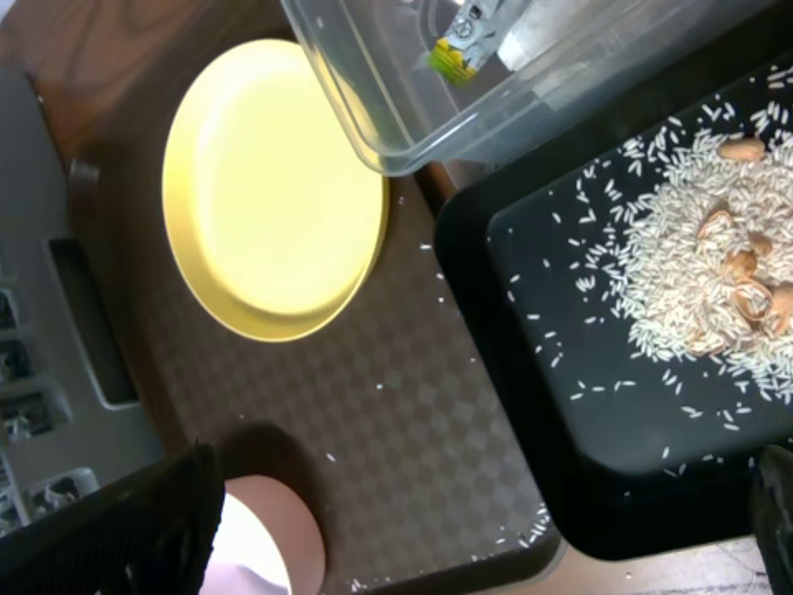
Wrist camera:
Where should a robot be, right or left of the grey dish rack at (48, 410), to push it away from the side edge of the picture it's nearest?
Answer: left
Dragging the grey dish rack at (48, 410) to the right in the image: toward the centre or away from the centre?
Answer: toward the centre
